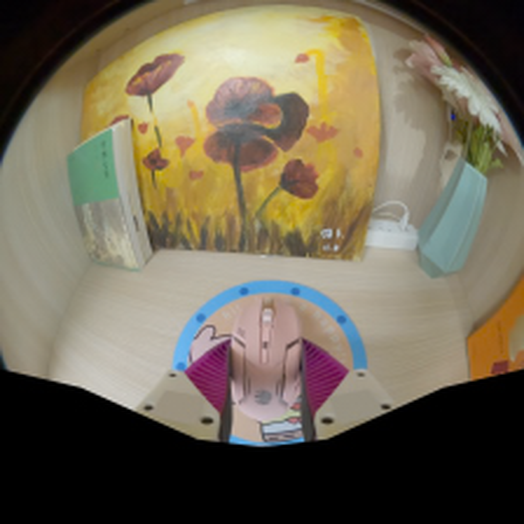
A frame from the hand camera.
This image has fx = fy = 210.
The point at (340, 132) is 17.8 centimetres above the table.
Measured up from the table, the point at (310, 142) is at 16.2 centimetres.
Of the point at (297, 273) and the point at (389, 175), the point at (389, 175) is higher.
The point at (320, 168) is 13.1 centimetres above the table.
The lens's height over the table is 21.9 centimetres.
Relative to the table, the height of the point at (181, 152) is 15.6 centimetres.
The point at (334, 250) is 2.5 centimetres above the table.
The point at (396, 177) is 10.2 centimetres above the table.
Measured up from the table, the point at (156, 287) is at 0.0 centimetres.
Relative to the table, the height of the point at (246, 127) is 17.8 centimetres.
